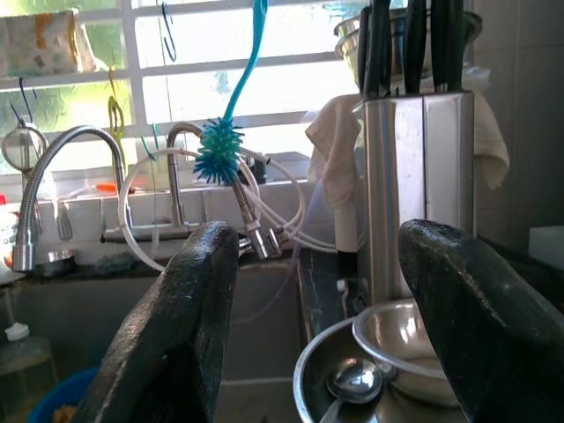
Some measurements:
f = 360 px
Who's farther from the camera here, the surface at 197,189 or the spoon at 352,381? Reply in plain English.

Between the surface at 197,189 and the spoon at 352,381, the more distant from the lens is the surface at 197,189.

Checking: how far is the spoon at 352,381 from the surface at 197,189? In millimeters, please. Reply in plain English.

The direct distance between the spoon at 352,381 and the surface at 197,189 works out to 462 mm.

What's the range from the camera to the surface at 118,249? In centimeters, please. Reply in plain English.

The camera is separated from the surface at 118,249 by 65.6 cm.

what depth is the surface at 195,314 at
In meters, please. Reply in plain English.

The surface at 195,314 is at a depth of 0.061 m.

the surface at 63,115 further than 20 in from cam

yep

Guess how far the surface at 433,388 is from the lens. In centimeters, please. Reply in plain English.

The camera is separated from the surface at 433,388 by 24.5 cm.

